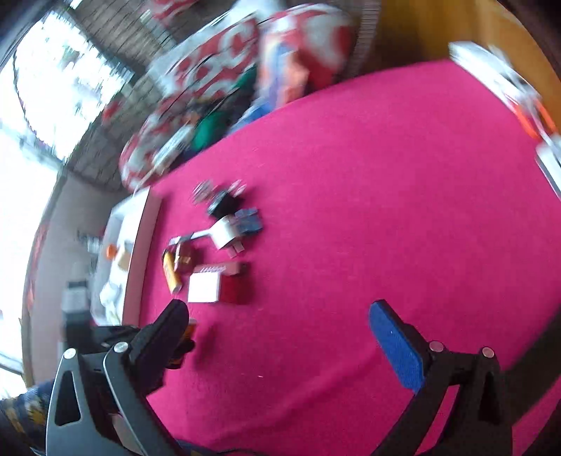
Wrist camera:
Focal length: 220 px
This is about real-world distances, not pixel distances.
Can you measure the spot at (270,101) to the spot at (231,379)?
461 mm.

Can you measure the spot at (338,213) to the spot at (160,260)?
317 mm.

Can you measure the spot at (290,328) to the spot at (432,247)?
156 mm.

